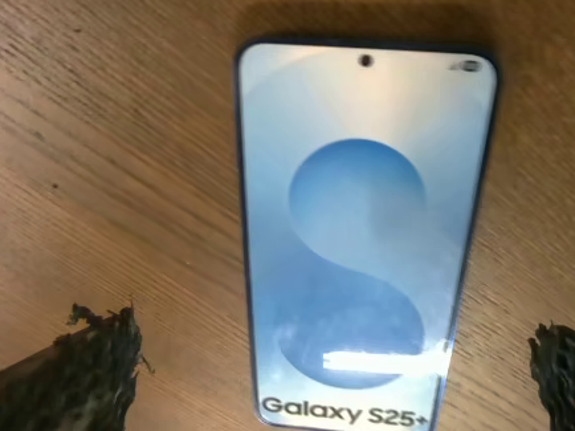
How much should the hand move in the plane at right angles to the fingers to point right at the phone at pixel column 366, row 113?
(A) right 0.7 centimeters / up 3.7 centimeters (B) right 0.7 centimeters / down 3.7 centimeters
A
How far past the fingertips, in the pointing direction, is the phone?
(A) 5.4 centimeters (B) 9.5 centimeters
A
